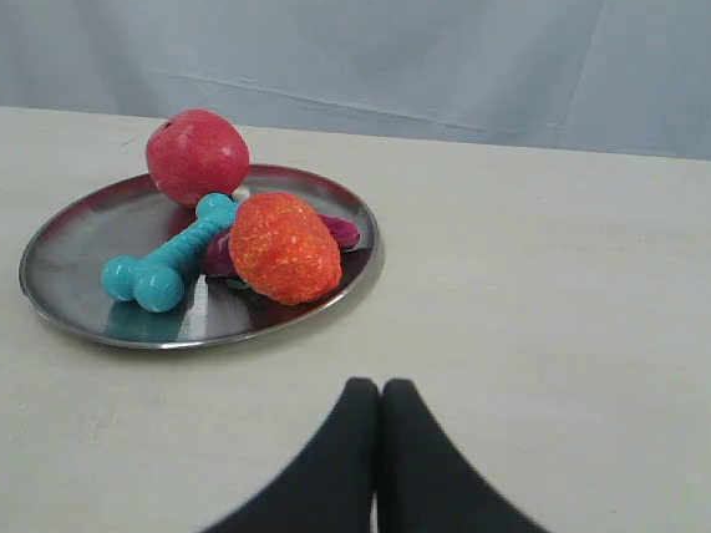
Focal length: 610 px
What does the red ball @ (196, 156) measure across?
Best guess: 8.4 centimetres.
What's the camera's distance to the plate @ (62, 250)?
47.2 centimetres.
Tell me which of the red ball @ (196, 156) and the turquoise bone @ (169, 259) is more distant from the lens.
The more distant is the red ball.
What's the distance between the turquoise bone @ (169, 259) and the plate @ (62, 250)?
Roughly 9.9 centimetres.
